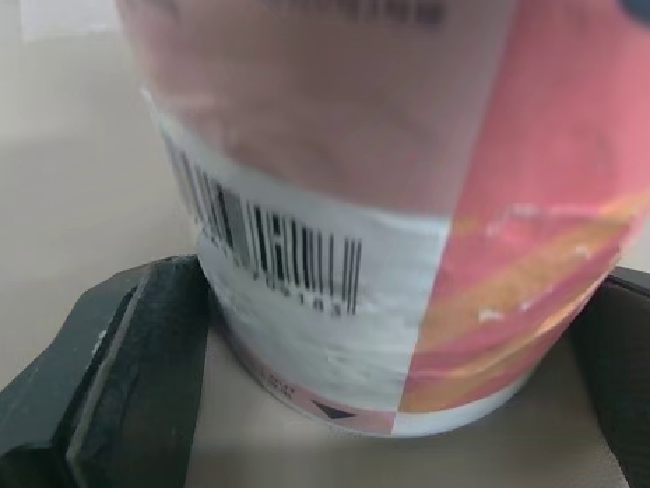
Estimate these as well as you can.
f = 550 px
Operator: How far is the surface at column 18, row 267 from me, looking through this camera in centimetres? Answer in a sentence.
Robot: The range from the camera to the surface at column 18, row 267 is 10 centimeters.
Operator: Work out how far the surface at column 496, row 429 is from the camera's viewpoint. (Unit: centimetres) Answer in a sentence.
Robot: The estimated depth of the surface at column 496, row 429 from the camera is 9 centimeters.
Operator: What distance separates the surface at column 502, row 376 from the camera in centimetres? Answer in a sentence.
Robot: From where the picture was taken, the surface at column 502, row 376 is about 7 centimeters away.
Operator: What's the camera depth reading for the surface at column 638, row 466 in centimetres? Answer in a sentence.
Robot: Along the camera's viewing axis, the surface at column 638, row 466 is 7 centimeters out.
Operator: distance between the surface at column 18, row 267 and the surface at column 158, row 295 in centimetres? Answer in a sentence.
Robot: The distance of the surface at column 18, row 267 from the surface at column 158, row 295 is about 5 centimeters.
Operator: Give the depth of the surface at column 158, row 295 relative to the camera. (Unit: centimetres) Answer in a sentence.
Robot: The surface at column 158, row 295 lies at roughly 7 centimeters from the camera.
